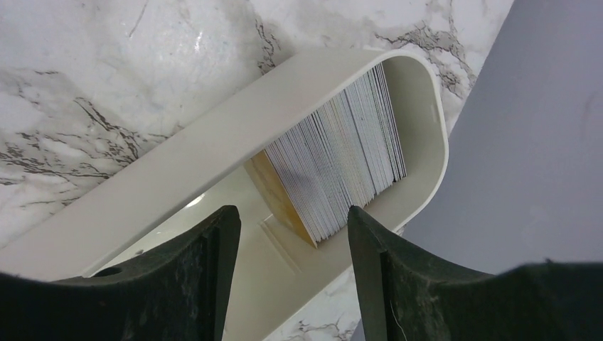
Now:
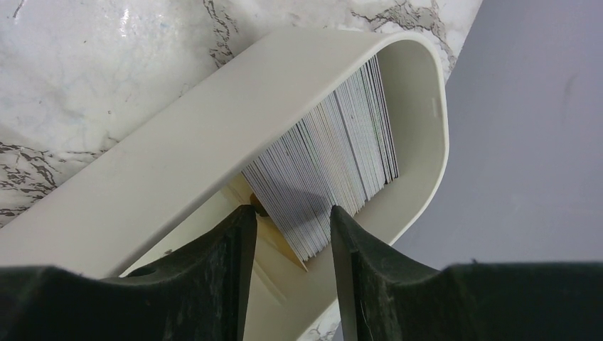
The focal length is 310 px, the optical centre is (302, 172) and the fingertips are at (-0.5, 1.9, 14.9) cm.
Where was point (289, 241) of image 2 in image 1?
[304, 222]
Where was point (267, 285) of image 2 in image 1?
[285, 258]
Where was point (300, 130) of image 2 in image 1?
[315, 121]
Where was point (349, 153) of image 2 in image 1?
[359, 150]
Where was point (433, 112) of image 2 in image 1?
[433, 118]
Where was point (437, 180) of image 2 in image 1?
[438, 180]
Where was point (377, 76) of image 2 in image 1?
[384, 85]
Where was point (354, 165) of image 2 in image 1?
[364, 161]
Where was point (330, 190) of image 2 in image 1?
[342, 180]
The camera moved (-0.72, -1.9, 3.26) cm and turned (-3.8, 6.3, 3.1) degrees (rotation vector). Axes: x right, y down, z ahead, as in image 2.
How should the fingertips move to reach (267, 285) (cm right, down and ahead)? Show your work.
Match in image 1: (285, 258)
Lens distortion: small
With the camera's turn undone = (285, 258) rotated by (3.8, -6.3, -3.1) degrees = (255, 239)
Disparity in y = 239 - 285 = -46 px
Pixels from centre = 239 - 172 = 67 px
Depth = (focal length * move down - pixels from centre * move ahead) / disparity = (310 * (-1.9) - 67 * 3.26) / (-46) = (-589 - 218.42) / (-46) = -807.42 / (-46) = 17.6 cm
Right of the camera = (x - centre x) * depth / focal length = (267 - 302) * 17.6 / 310 = -2.0 cm
Down from the camera = (y - centre y) * depth / focal length = (285 - 172) * 17.6 / 310 = 6.4 cm
From the fingertips = (right, down, depth) - fingertips = (-2.0, 6.4, 17.6) - (-0.5, 1.9, 14.9) = (-1.5, 4.5, 2.7) cm
Would closing now pinch that exact spot? no
